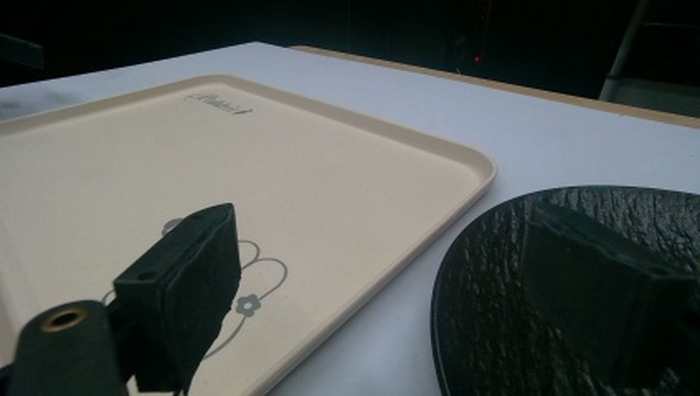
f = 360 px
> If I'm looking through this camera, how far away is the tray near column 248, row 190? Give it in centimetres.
Depth: 23.8 centimetres.
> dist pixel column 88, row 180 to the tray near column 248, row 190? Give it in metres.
Roughly 0.122 metres in a straight line.
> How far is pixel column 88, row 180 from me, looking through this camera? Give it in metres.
Somewhere near 0.256 metres.
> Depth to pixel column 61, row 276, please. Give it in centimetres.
Approximately 17.6 centimetres.
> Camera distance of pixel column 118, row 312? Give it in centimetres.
It's 6.2 centimetres away.
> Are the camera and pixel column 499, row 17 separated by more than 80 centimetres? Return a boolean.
True
